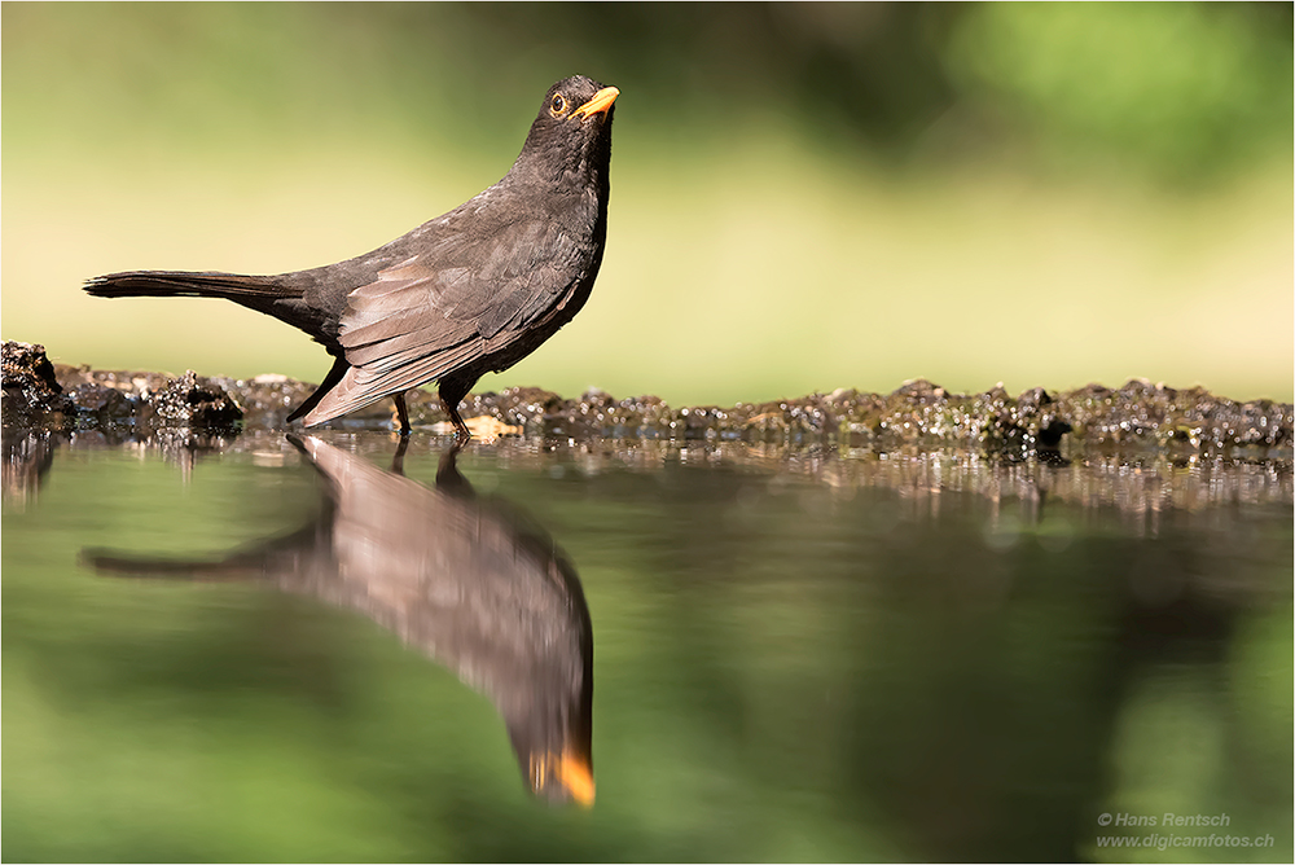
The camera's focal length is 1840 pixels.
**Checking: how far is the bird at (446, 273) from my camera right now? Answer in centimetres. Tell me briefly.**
The bird at (446, 273) sits 79.3 cm from the camera.

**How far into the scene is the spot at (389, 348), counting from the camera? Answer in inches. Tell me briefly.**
The spot at (389, 348) has a depth from the camera of 30.4 in.

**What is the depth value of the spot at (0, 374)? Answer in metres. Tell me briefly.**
From the lens, the spot at (0, 374) is about 0.841 m away.

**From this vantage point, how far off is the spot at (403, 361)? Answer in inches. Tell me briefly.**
The spot at (403, 361) is at a depth of 30.3 in.

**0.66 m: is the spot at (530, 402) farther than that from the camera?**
Yes

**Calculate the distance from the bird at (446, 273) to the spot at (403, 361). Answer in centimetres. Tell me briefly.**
The bird at (446, 273) and the spot at (403, 361) sit about 4.7 cm from each other.

